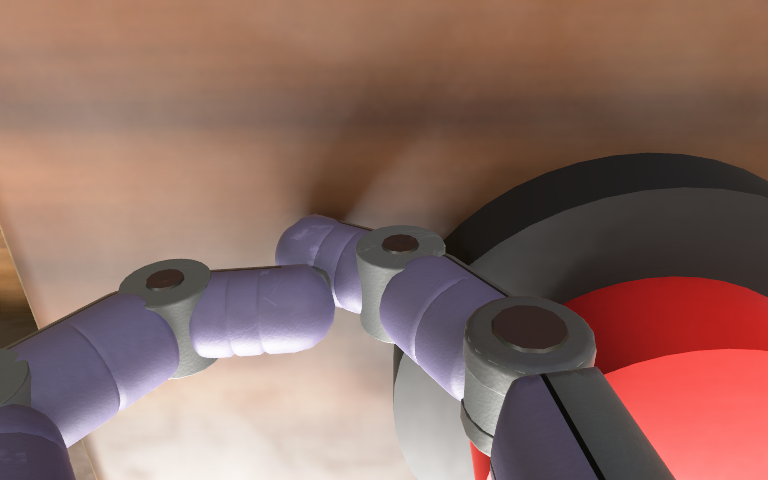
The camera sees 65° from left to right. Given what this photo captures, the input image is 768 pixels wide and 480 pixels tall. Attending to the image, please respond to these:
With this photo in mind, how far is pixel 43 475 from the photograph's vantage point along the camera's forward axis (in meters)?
0.073

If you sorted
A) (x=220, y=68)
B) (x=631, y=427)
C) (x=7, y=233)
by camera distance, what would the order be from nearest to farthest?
(x=631, y=427) < (x=220, y=68) < (x=7, y=233)

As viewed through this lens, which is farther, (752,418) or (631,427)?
(752,418)

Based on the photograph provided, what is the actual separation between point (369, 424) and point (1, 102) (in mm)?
117

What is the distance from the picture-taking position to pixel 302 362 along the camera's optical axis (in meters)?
0.156

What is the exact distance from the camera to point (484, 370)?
85 mm

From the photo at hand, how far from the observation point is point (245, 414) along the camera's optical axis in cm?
16.5

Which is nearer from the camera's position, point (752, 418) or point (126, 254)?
point (752, 418)

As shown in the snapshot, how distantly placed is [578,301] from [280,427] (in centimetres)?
9.3

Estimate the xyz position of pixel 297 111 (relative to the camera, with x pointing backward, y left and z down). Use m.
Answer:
(-0.124, 0.018, -0.026)

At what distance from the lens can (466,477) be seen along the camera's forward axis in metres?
0.145

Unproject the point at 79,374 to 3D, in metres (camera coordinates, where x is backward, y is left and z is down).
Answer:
(-0.090, 0.046, 0.020)

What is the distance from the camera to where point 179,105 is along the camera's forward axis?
123 mm

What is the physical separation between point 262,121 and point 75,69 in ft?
0.125

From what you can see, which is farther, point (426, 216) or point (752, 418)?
point (426, 216)

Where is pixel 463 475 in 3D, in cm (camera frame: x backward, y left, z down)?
(-14.5, -1.9, 5.7)

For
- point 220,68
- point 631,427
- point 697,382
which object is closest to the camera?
point 631,427

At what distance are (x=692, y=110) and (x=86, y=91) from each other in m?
0.124

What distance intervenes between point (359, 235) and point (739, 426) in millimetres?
74

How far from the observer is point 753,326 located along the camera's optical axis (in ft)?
0.338

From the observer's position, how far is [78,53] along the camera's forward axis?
4.67 inches

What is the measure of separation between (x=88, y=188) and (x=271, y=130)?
44mm

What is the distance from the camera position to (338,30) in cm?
11.6
